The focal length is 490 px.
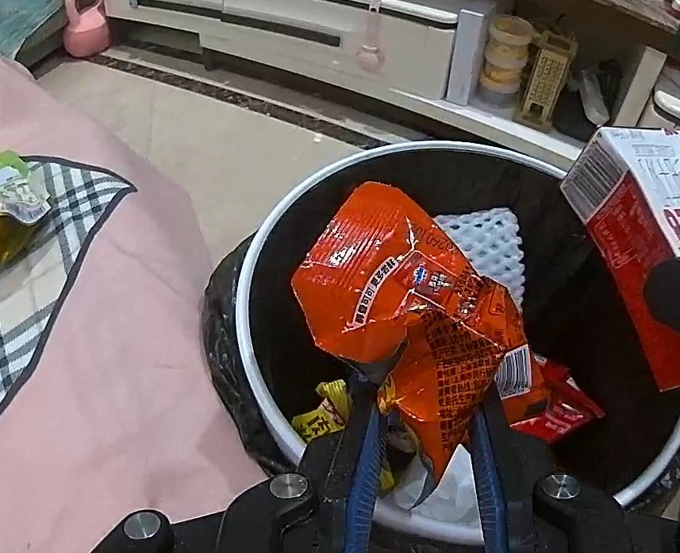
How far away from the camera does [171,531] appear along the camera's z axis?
0.243ft

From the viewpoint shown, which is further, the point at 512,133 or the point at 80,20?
the point at 80,20

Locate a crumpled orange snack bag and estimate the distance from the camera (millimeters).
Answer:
(413, 297), 115 millimeters

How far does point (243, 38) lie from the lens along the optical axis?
1112mm

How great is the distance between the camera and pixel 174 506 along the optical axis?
162mm

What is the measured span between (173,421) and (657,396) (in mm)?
210

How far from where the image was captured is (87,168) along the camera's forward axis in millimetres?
274

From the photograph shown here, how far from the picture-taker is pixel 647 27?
656 millimetres

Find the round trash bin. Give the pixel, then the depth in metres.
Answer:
(270,258), 0.212 metres

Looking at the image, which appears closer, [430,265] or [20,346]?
[430,265]

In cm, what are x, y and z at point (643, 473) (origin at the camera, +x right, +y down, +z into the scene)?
(10.5, 7.2, 13.9)

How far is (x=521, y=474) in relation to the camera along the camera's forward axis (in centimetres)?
7.9

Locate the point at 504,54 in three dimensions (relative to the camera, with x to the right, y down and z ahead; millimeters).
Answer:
(315, -447, 869)

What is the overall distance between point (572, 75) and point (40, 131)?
3.525ft

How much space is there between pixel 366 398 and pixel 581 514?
5.6cm

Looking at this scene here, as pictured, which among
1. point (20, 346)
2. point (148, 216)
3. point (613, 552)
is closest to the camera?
point (613, 552)

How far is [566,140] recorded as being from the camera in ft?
3.03

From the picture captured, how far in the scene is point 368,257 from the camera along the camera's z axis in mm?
124

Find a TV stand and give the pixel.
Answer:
(318, 11)

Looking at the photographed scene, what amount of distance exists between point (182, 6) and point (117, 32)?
1.324 ft

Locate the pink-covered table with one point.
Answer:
(8, 423)
